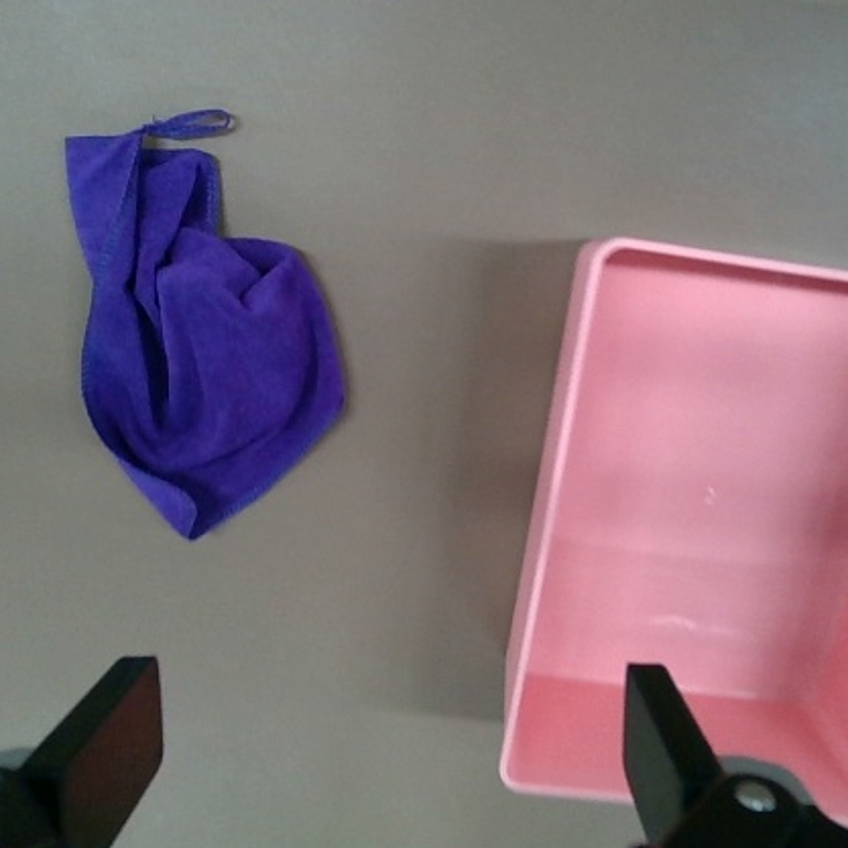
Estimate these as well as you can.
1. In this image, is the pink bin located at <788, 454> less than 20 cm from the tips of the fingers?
no
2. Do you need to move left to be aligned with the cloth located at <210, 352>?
yes
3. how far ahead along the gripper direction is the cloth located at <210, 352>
29.7 cm
